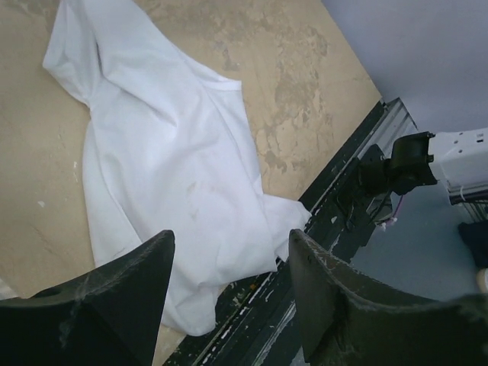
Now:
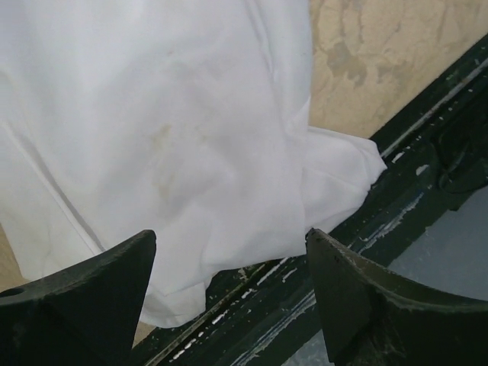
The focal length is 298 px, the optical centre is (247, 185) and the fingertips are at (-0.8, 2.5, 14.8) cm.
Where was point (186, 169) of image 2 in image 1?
[205, 205]
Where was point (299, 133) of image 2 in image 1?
[259, 191]
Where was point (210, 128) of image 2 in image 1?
[215, 184]
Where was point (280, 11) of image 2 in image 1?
[239, 134]
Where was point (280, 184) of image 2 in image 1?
[255, 214]
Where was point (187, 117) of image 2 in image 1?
[204, 178]
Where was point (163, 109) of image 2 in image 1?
[192, 174]
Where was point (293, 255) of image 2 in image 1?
[269, 270]
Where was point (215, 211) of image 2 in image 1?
[222, 231]
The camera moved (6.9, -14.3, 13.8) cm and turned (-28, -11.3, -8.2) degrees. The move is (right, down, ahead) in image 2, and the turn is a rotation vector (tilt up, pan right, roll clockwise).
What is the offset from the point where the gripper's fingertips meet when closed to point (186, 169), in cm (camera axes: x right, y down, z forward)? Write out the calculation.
In image 1: (205, 205)
Lens distortion: small
Without the rotation = (205, 205) rotated by (28, 11.3, 8.2) degrees = (273, 49)
Shift in y = 49 − 169 = -120 px
Pixels from centre = 49 − 185 = -136 px
Depth = (focal length × move down − pixels from centre × move ahead) ÷ shift = (298 × (-14.3) − (-136) × 13.8) ÷ (-120) = (-4261.4 − (-1876.8)) ÷ (-120) = -2384.6 ÷ (-120) = 19.9 cm
Right of the camera = (x − centre x) × depth ÷ focal length = (186 − 247) × 19.9 ÷ 298 = -4.1 cm
Down from the camera = (y − centre y) × depth ÷ focal length = (169 − 185) × 19.9 ÷ 298 = -1.1 cm
From the fingertips = (right, down, depth) − fingertips = (-4.1, -1.1, 19.9) − (-0.8, 2.5, 14.8) = (-3.3, -3.6, 5.1) cm
Between the fingers? no
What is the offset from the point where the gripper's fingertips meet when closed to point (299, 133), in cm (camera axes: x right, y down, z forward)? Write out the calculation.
In image 1: (259, 191)
Lens distortion: small
Without the rotation = (259, 191) rotated by (28, 11.3, 8.2) degrees = (336, 39)
Shift in y = 39 − 133 = -94 px
Pixels from centre = 39 − 185 = -146 px
Depth = (focal length × move down − pixels from centre × move ahead) ÷ shift = (298 × (-14.3) − (-146) × 13.8) ÷ (-94) = (-4261.4 − (-2014.8)) ÷ (-94) = -2246.6 ÷ (-94) = 23.9 cm
Right of the camera = (x − centre x) × depth ÷ focal length = (299 − 247) × 23.9 ÷ 298 = 4.2 cm
Down from the camera = (y − centre y) × depth ÷ focal length = (133 − 185) × 23.9 ÷ 298 = -4.2 cm
From the fingertips = (right, down, depth) − fingertips = (4.2, -4.2, 23.9) − (-0.8, 2.5, 14.8) = (5.0, -6.7, 9.1) cm
Between the fingers? no
